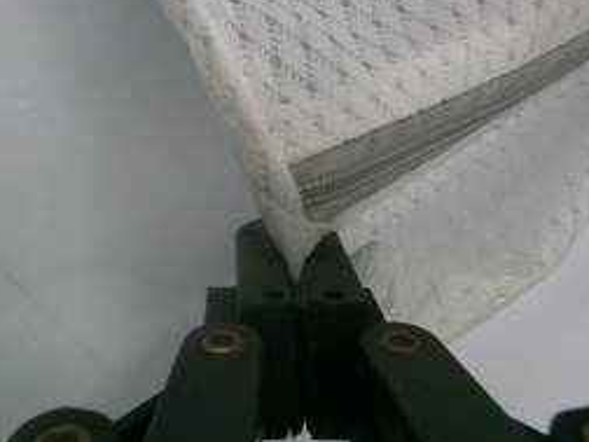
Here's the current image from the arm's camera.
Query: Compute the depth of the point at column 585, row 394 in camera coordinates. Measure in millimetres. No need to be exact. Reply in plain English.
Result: In camera coordinates, the point at column 585, row 394 has a depth of 207 mm.
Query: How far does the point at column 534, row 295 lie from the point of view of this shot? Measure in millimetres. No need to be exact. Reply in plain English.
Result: By my estimate, the point at column 534, row 295 is 197 mm from the camera.
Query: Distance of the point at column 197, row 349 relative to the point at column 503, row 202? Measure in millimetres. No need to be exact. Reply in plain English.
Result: Straight-line distance, the point at column 503, row 202 to the point at column 197, row 349: 148 mm.
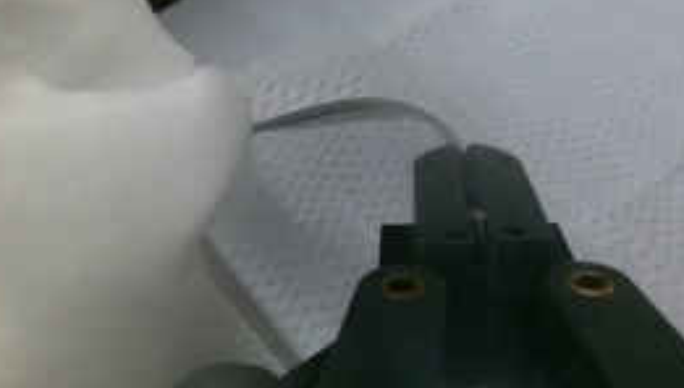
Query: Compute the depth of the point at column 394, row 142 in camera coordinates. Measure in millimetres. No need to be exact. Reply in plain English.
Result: In camera coordinates, the point at column 394, row 142 has a depth of 238 mm.
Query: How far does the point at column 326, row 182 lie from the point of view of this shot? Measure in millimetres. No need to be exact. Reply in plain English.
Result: By my estimate, the point at column 326, row 182 is 233 mm from the camera.
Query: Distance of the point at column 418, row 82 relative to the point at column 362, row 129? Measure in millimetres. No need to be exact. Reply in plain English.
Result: Straight-line distance, the point at column 362, row 129 to the point at column 418, row 82: 36 mm.
